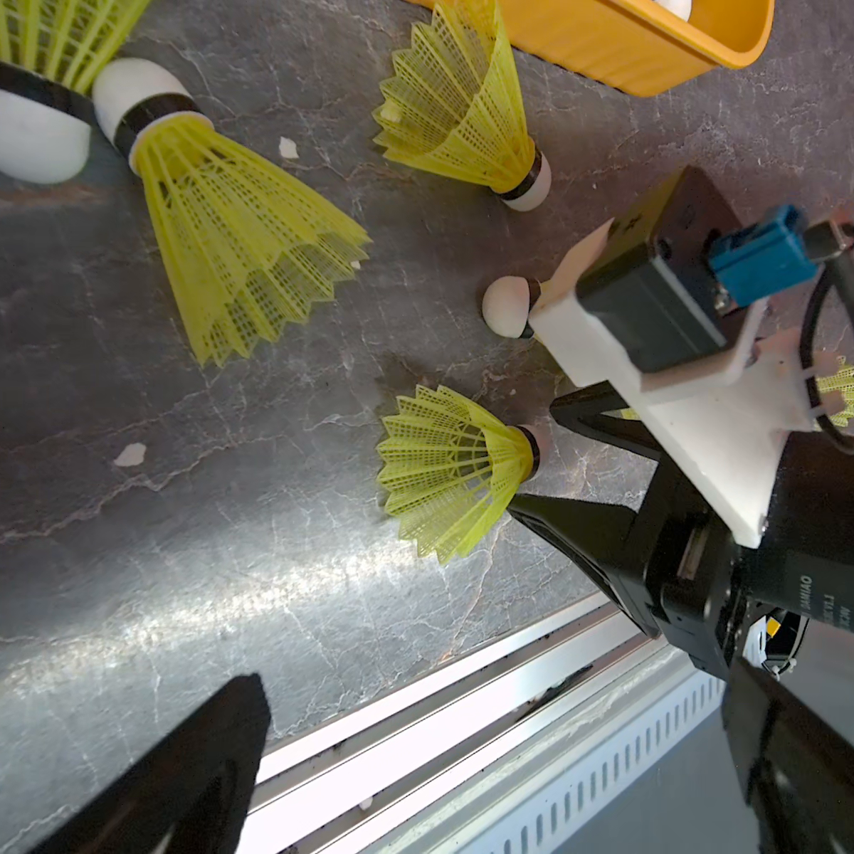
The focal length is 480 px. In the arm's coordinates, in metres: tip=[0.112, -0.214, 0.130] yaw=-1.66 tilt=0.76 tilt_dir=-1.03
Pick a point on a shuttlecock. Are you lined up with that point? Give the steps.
Shuttlecock: at (258, 244)
Going straight down, the gripper lands at: (311, 548)
Gap right in the picture ≈ -0.028 m
Gap up in the picture ≈ 0.093 m
Picture right, in the arm's axes = (cos(yaw), sin(yaw)) = (cos(-1.66), sin(-1.66)) = (-0.089, -0.996)
Picture up, in the arm's axes = (-sin(yaw), cos(yaw)) = (0.996, -0.089)
Move = gap right × picture right + gap up × picture up = -0.028 × (-0.089, -0.996) + 0.093 × (0.996, -0.089) = (0.095, 0.020) m
Goal = tip + move = (0.112, -0.214) + (0.095, 0.020) = (0.207, -0.194) m
Length of the move = √(0.095² + 0.020²) = 0.097 m
Lined up (within 0.02 m)? 0.097 ≥ 0.02, so no
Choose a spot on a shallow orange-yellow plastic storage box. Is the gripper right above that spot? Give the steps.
Shallow orange-yellow plastic storage box: at (624, 43)
Going straight down, the gripper lands at: (311, 548)
Gap right in the picture ≈ 0.134 m
Gap up in the picture ≈ 0.211 m
Picture right, in the arm's axes = (cos(yaw), sin(yaw)) = (cos(-1.66), sin(-1.66)) = (-0.089, -0.996)
Picture up, in the arm's axes = (-sin(yaw), cos(yaw)) = (0.996, -0.089)
Move = gap right × picture right + gap up × picture up = 0.134 × (-0.089, -0.996) + 0.211 × (0.996, -0.089) = (0.198, -0.152) m
Goal = tip + move = (0.112, -0.214) + (0.198, -0.152) = (0.310, -0.366) m
Length of the move = √(0.198² + (-0.152)²) = 0.250 m
Lined up (within 0.02 m)? 0.250 ≥ 0.02, so no
